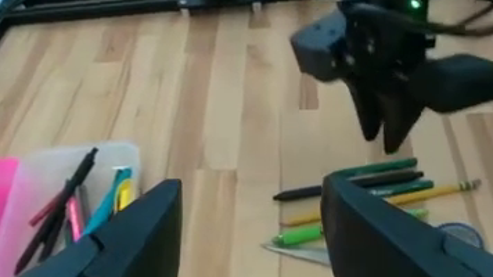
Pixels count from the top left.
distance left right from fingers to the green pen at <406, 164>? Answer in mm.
right 180
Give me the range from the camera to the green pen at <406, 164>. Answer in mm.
444
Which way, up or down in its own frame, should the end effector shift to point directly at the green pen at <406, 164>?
down
